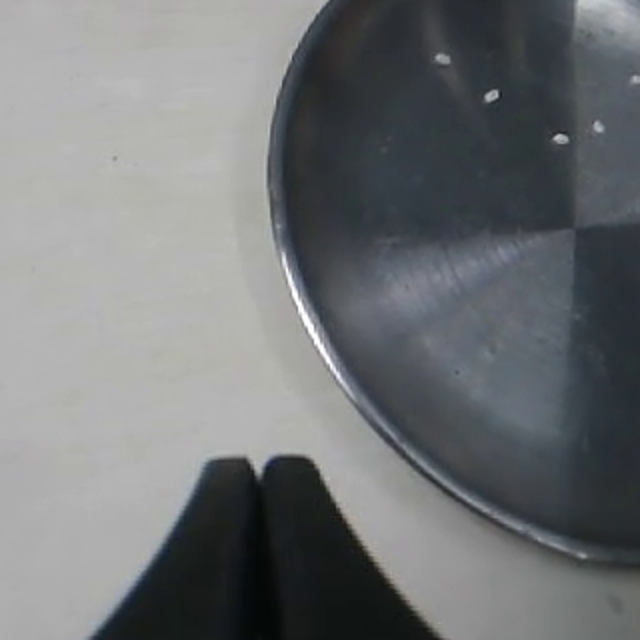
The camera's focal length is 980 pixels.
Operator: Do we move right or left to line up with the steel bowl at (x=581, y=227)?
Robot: Right
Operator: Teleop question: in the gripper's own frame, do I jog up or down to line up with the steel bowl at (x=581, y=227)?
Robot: Down
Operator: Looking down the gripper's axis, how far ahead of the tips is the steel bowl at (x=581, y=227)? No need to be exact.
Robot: 8 inches
